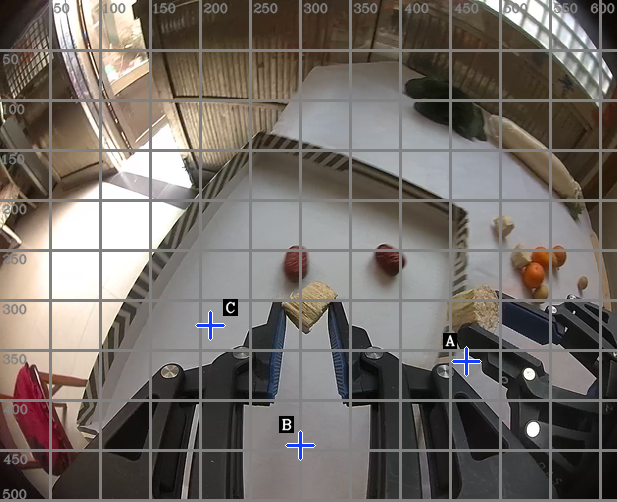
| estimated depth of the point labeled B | 5.0 in |
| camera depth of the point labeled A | 6.2 in |
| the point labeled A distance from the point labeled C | 8.5 in |
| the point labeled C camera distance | 6.4 in |
